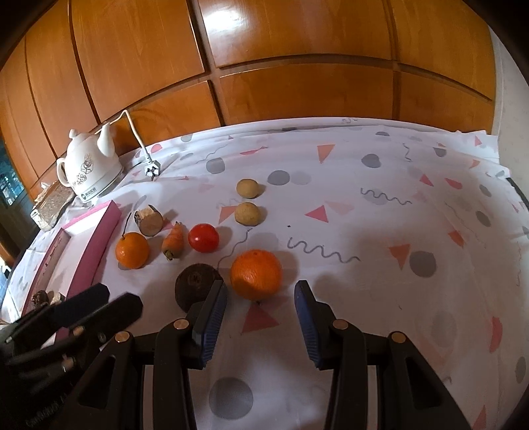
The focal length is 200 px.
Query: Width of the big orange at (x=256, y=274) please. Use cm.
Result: 4cm
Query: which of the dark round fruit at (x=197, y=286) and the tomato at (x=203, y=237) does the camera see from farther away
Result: the tomato
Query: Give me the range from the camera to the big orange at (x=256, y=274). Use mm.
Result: 137mm
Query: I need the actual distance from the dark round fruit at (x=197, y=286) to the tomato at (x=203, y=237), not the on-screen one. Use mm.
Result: 55mm
